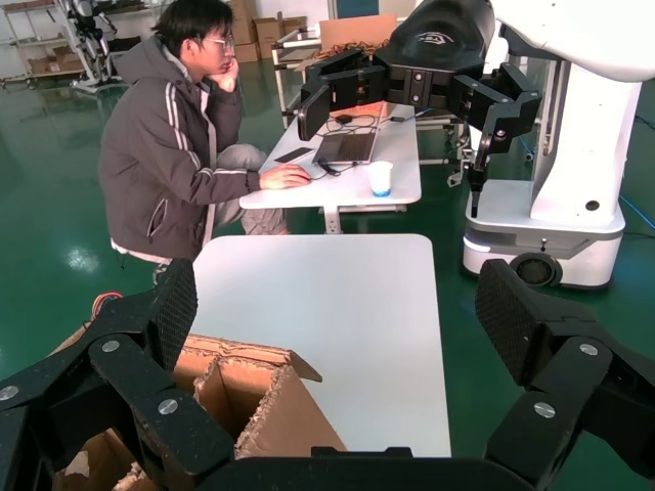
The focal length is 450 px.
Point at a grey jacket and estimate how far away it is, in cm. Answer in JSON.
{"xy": [163, 183], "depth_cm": 154.3}
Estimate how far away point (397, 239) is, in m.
1.08
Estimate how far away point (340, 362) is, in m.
0.78
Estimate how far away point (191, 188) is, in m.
1.45
